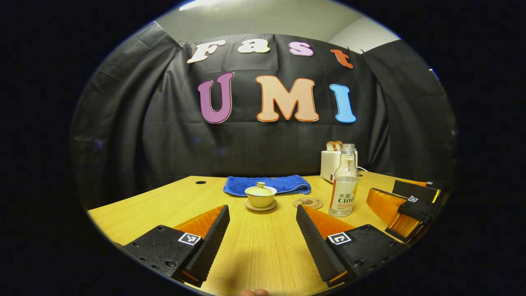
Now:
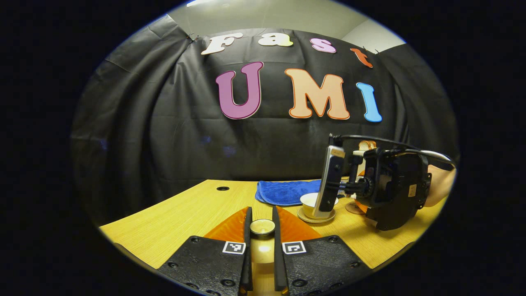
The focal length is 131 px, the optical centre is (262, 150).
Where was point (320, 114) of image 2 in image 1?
[287, 117]
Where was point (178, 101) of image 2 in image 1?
[166, 108]
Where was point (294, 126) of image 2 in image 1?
[263, 128]
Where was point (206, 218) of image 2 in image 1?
[179, 201]
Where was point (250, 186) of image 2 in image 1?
[223, 180]
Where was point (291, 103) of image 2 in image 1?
[260, 108]
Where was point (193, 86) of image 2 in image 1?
[179, 94]
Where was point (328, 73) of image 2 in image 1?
[300, 77]
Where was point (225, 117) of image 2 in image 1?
[205, 122]
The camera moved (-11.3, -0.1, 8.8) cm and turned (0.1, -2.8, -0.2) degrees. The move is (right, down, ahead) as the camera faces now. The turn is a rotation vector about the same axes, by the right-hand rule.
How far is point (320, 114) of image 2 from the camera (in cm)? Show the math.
Same point in image 1: (287, 117)
Lens distortion: too large to triangulate
Estimated depth: about 57.3 cm
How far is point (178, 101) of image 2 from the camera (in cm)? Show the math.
Same point in image 1: (166, 108)
Lens distortion: too large to triangulate
Estimated depth: about 54.5 cm
